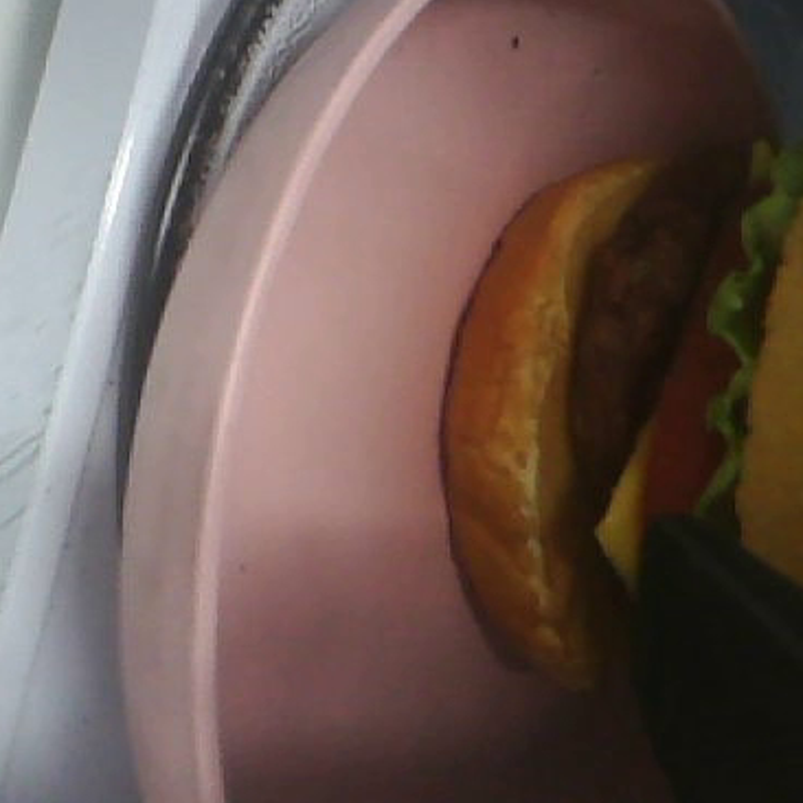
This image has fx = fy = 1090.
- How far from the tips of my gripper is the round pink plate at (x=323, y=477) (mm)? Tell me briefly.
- The round pink plate at (x=323, y=477) is 78 mm away.
